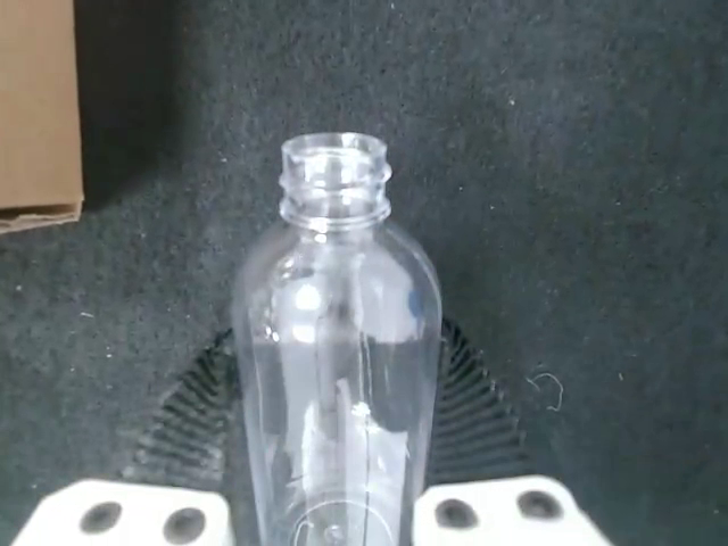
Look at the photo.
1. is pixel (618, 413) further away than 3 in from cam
yep
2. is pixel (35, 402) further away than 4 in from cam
yep
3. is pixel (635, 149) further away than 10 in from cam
nope
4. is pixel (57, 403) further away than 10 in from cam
nope
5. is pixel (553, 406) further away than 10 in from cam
nope
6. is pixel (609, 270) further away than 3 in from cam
yep
